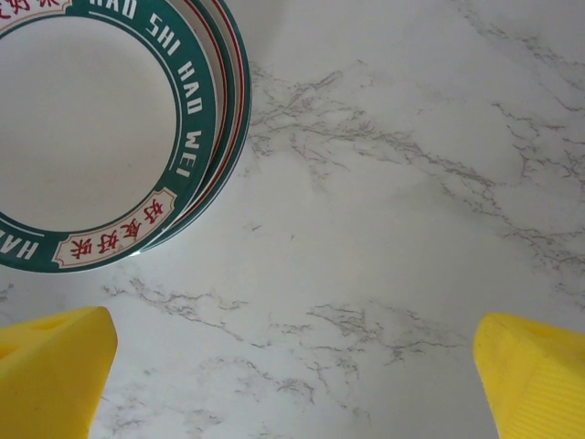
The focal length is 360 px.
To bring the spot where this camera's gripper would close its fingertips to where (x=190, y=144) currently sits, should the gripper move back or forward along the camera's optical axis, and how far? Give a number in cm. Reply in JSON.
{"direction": "forward", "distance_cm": 11.2}

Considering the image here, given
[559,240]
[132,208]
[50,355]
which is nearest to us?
[50,355]

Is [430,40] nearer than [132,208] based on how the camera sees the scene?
No

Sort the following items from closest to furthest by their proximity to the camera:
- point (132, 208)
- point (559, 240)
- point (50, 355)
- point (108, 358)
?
point (50, 355), point (108, 358), point (132, 208), point (559, 240)

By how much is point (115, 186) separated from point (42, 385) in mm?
162

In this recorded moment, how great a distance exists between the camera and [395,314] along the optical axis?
0.772 feet

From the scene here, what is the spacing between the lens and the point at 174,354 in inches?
9.38

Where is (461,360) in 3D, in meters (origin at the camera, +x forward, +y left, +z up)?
(0.234, -0.112, -0.094)

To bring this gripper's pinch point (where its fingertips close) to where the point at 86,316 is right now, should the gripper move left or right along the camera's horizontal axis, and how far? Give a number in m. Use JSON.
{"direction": "left", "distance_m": 0.050}

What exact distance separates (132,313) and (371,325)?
0.160 meters

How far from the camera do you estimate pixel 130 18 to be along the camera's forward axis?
0.698ft

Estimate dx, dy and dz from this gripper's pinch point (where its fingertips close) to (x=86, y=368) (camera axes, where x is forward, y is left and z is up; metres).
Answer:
(-0.011, 0.050, -0.006)

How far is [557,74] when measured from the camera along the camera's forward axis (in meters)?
0.235

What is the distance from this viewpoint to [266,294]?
0.237 meters

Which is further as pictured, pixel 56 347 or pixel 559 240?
pixel 559 240

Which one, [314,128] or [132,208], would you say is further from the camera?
[314,128]

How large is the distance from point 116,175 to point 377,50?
0.609 ft

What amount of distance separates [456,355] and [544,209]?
112mm

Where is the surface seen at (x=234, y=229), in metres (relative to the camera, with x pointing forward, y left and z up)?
(0.239, 0.038, -0.007)

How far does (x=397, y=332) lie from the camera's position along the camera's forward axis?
0.772ft

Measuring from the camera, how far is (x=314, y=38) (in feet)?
0.786

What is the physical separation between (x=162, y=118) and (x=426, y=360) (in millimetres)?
227

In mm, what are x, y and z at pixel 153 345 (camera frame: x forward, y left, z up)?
(239, 93, -85)

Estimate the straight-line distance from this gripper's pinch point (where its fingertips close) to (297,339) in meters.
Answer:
0.150

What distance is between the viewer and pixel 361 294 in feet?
0.775

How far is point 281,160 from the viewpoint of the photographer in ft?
0.783

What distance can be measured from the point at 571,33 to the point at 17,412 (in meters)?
0.331
